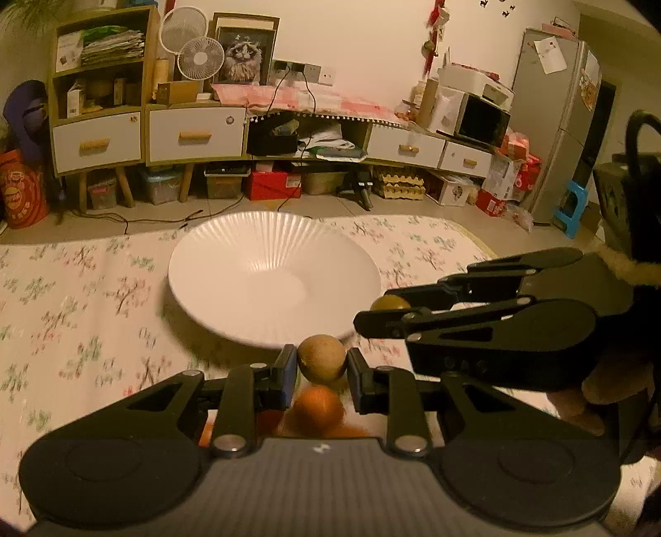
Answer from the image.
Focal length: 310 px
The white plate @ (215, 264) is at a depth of 30.9 centimetres.
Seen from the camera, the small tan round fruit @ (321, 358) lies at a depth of 14.6 centimetres.
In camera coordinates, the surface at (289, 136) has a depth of 110.8 centimetres.
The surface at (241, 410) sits 7.4 centimetres from the camera.
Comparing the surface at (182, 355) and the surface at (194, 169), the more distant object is the surface at (194, 169).
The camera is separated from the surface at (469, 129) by 136.9 centimetres.
